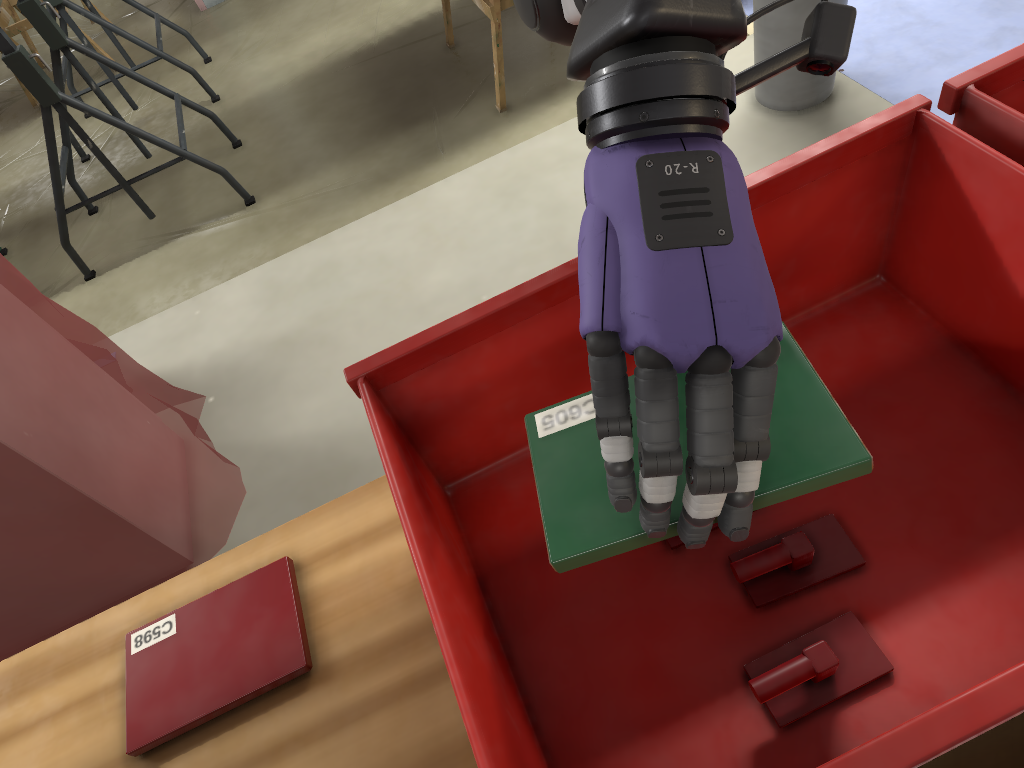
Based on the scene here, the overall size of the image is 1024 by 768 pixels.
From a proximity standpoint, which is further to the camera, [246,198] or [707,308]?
[246,198]

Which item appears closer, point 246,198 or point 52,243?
point 246,198

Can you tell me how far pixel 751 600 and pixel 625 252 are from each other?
308 mm

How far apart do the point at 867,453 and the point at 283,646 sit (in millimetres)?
442

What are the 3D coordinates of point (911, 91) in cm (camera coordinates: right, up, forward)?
(108.2, 79.2, 186.4)

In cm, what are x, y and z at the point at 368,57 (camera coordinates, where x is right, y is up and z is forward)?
(-58.6, 133.2, 280.8)

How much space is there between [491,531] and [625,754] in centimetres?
18.7

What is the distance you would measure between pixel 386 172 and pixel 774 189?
1980 mm

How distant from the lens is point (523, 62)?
247.4 cm

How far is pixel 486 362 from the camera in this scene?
497mm

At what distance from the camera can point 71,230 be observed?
8.489 feet

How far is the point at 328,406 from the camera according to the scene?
5.669 ft

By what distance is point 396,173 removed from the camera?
2.262 metres

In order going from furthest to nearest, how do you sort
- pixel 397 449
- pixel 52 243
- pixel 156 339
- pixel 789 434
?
1. pixel 52 243
2. pixel 156 339
3. pixel 397 449
4. pixel 789 434

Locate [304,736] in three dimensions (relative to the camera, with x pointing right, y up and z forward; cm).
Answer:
(-15.1, -25.7, 50.1)

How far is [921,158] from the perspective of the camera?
49.4 cm

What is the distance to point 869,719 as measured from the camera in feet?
1.363

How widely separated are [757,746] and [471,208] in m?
1.814

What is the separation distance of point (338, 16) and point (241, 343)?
6.384 feet

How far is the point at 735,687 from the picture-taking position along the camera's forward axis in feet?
1.456

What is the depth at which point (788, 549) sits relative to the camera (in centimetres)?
45.7

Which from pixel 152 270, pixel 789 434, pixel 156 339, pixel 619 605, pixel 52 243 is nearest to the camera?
pixel 789 434

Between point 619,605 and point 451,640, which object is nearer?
point 451,640
